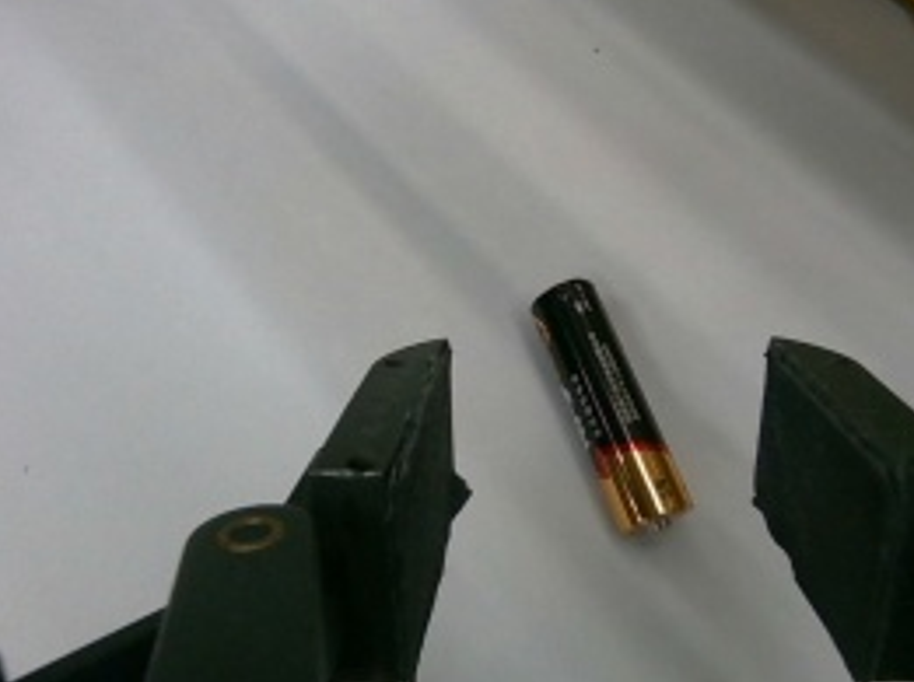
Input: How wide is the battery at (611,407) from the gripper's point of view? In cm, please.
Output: 1.3 cm.
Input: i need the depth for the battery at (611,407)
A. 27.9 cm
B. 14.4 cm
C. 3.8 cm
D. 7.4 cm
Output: B. 14.4 cm
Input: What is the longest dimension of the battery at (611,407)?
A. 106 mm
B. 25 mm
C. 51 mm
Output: C. 51 mm
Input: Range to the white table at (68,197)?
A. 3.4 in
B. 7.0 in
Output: B. 7.0 in
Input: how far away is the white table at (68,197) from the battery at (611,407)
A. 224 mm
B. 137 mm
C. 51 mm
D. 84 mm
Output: B. 137 mm
